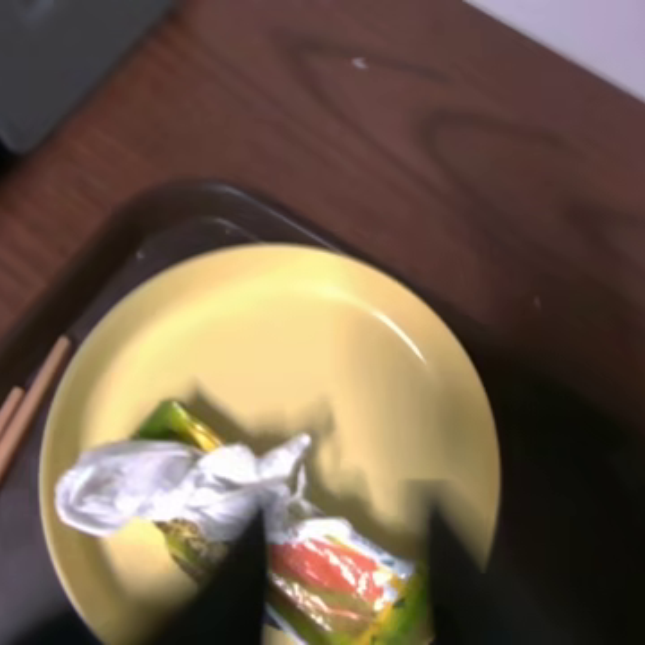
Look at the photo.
Work out how far left or right the yellow plate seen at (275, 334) is from the claw. I need it in cm. Use a full sentence.
Seen from the wrist camera, the yellow plate is offset from the fingertips by 2.9 cm left.
How far does the hand need to go straight ahead to be even with the yellow plate? I need it in cm. Use a full sentence.
Depth-wise, along the approach, the yellow plate lies in front of the fingers by 17.2 cm.
